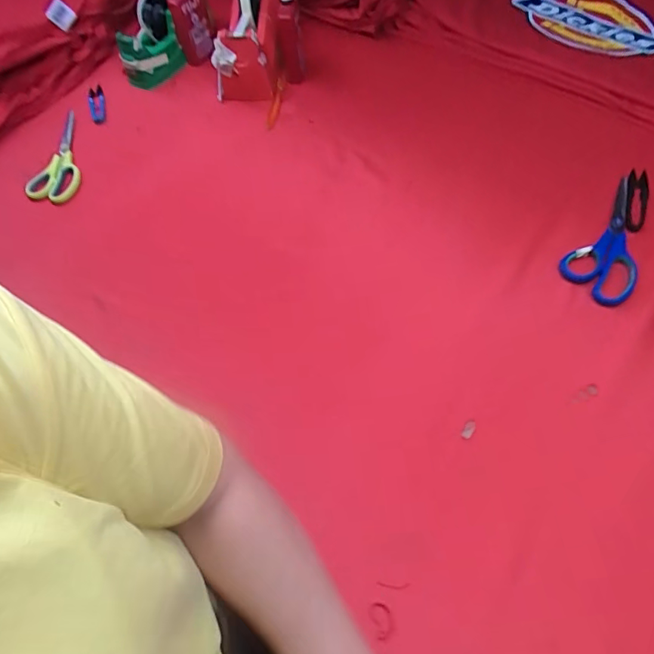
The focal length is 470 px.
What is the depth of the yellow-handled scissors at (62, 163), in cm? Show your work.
Edges: (74, 113), (25, 195)
Real size across the line of sight ≈ 13.8 cm
Size in the image = sqrt((74 - 25)^2 + (195 - 113)^2) = 96 px
Distance = focal length * real size / size in the image = 470 * 13.8 / 96 = 67.6 cm
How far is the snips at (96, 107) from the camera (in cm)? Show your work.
Edges: (96, 85), (103, 123)
Real size across the line of sight ≈ 6.1 cm
Size in the image = sqrt((103 - 96)^2 + (123 - 85)^2) = 39 px
Distance = focal length * real size / size in the image = 470 * 6.1 / 39 = 73.5 cm
